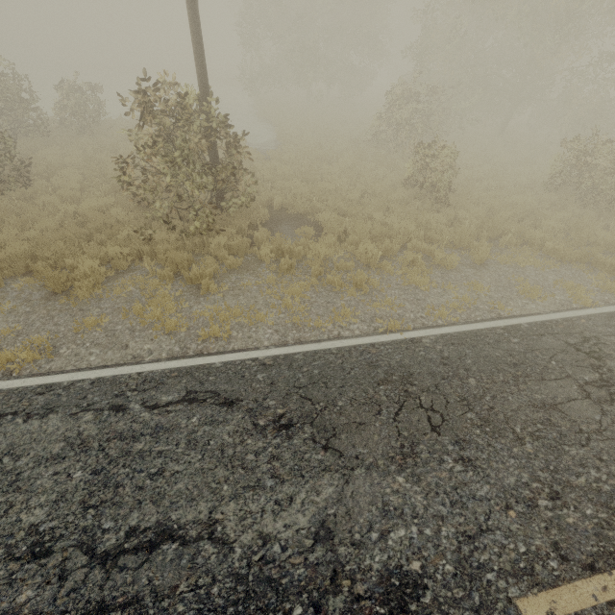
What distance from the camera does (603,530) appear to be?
331 centimetres

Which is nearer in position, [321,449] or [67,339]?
[321,449]

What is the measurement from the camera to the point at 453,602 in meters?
2.83

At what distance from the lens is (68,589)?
2.82 m

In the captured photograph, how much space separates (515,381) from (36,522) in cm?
642

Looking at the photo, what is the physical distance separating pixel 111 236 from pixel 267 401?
6855mm

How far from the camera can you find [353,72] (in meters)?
25.9

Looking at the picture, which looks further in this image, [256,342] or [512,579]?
[256,342]

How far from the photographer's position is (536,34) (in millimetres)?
14344

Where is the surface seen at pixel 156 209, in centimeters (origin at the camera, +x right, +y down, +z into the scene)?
(-460, -296, 934)

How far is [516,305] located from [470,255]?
2.18 meters

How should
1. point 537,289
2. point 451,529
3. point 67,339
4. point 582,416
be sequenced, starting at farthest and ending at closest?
point 537,289 > point 67,339 > point 582,416 > point 451,529

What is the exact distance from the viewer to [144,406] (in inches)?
171

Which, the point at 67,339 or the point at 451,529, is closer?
the point at 451,529

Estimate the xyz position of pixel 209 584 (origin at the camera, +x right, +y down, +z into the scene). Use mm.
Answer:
(-920, 2590, 2873)

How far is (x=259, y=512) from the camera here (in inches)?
131

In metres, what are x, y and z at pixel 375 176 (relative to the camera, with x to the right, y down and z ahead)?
(2.90, -5.61, 13.14)

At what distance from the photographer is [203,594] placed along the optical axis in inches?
111

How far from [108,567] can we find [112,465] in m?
1.04

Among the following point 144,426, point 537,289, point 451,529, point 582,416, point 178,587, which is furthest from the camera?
point 537,289

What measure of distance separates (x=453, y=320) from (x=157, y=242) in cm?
729

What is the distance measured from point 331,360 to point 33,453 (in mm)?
4098

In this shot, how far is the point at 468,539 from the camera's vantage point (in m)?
3.21
